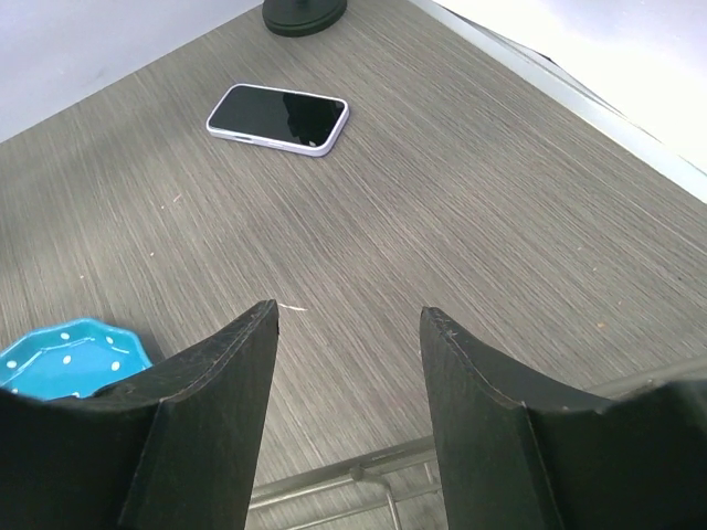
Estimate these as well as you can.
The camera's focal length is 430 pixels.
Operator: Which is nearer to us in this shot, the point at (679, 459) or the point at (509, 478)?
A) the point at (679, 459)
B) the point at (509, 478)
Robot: A
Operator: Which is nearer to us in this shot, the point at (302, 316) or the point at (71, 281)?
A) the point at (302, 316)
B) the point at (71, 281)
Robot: A
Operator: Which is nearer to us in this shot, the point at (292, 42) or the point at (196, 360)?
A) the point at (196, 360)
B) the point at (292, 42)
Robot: A
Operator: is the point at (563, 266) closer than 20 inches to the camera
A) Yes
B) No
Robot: A
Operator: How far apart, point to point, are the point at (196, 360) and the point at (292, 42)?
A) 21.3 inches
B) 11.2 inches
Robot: A
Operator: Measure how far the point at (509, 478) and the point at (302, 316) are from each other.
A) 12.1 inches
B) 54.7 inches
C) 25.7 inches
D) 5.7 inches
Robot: A
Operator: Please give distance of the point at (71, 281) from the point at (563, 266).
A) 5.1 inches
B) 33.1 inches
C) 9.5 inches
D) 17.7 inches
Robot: D
